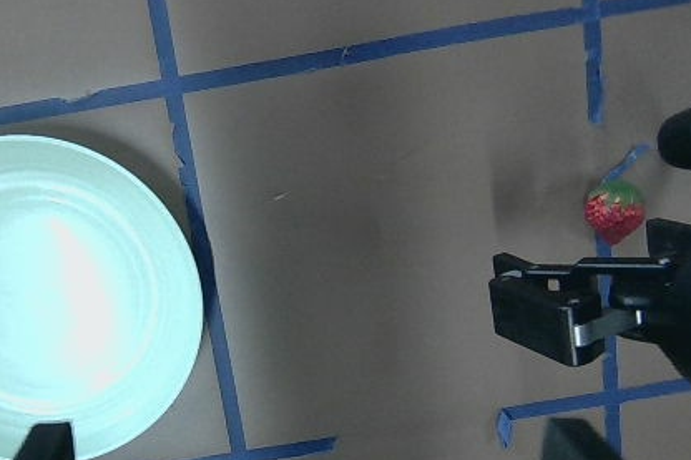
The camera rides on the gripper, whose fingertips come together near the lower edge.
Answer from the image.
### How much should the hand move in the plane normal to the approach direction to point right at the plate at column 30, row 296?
Left: 5.9in, down: 2.0in.

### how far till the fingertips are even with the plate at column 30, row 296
11.7in.

